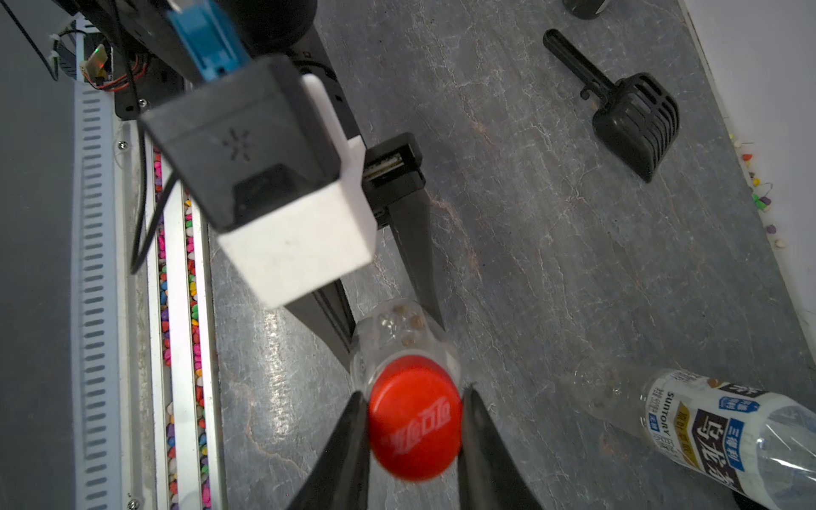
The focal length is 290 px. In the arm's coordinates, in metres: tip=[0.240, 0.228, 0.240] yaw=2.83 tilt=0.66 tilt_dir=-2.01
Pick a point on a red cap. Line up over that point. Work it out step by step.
Red cap: at (414, 424)
Where the gripper would land: (412, 411)
Gap right in the image ≈ -0.001 m
Gap up in the image ≈ -0.001 m
Image right, in the arm's axes = (cos(yaw), sin(yaw)) = (cos(2.83), sin(2.83)) = (-0.952, 0.307)
Image up, in the arm's axes = (-sin(yaw), cos(yaw)) = (-0.307, -0.952)
Move = gap right × image right + gap up × image up = -0.001 × (-0.952, 0.307) + (-0.001) × (-0.307, -0.952) = (0.001, 0.001) m
New position = tip + move = (0.240, 0.228) + (0.001, 0.001) = (0.241, 0.229) m
Length of the move = √(0.001² + 0.001²) = 0.001 m
Lined up before the move (within 0.02 m)? 0.001 < 0.02, so yes
